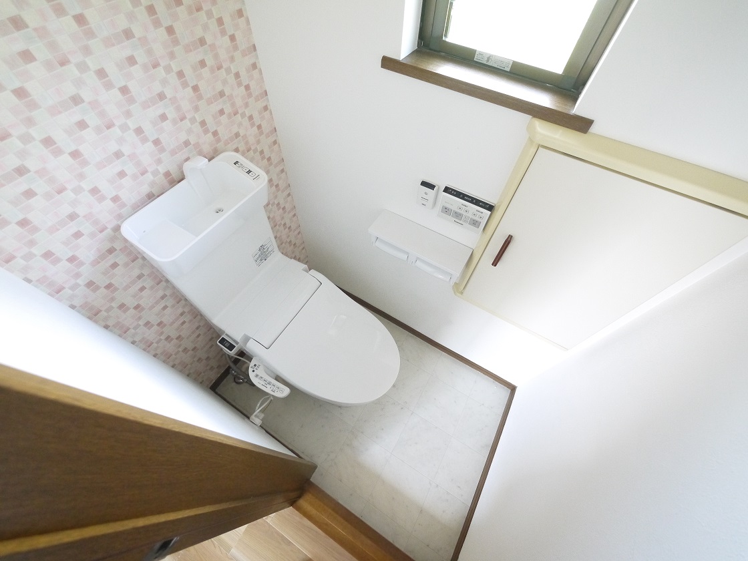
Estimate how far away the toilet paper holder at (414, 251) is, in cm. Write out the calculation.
Opposite edges: (371, 225), (464, 268)
True size ≈ 33.8 cm
Apparent size = √((464 − 371)² + (268 − 225)²) = 102 px
Focal length ≈ 300 px
Distance from the camera = focal length × true size / apparent size = 300 × 33.8 / 102 = 99.4 cm
